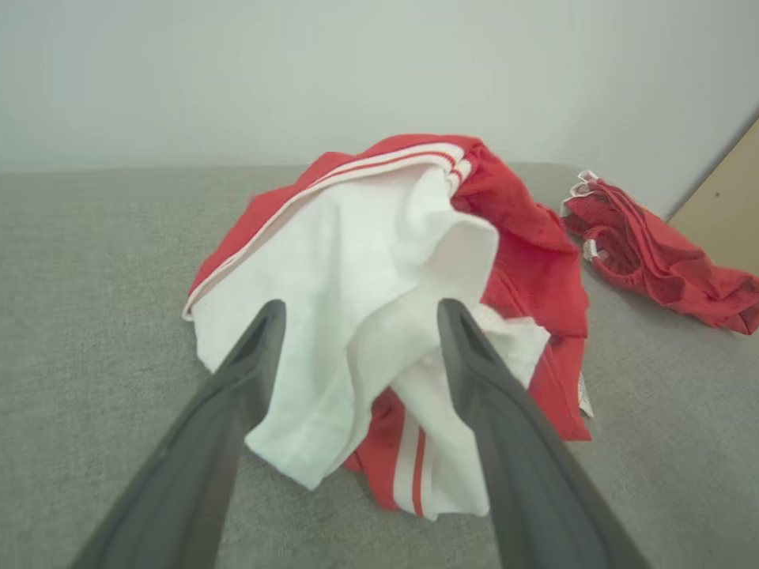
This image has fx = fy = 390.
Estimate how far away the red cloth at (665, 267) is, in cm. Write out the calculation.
True size ~ 19.9 cm
Edges: (566, 204), (757, 327)
Size in the image = sqrt((757 - 566)**2 + (327 - 204)**2) = 227 px
Depth = focal length * true size / size in the image = 390 * 19.9 / 227 = 34.2 cm
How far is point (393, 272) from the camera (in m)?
0.121
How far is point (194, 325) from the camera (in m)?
0.212
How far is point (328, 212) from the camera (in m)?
0.151
